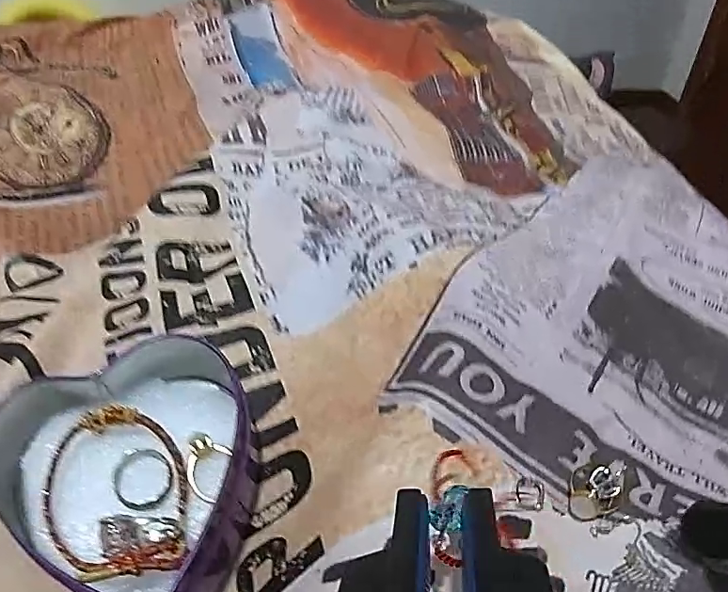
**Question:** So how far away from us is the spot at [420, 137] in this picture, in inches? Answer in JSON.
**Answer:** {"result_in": 15.8}

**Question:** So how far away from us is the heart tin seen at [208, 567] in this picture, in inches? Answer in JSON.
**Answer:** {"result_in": 6.3}

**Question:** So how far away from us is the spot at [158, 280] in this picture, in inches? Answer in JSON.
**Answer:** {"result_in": 10.3}

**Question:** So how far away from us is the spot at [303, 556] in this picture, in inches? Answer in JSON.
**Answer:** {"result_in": 6.3}

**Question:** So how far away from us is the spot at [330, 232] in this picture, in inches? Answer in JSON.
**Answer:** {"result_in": 11.2}

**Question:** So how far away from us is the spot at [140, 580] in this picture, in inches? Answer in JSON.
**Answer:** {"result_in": 5.8}

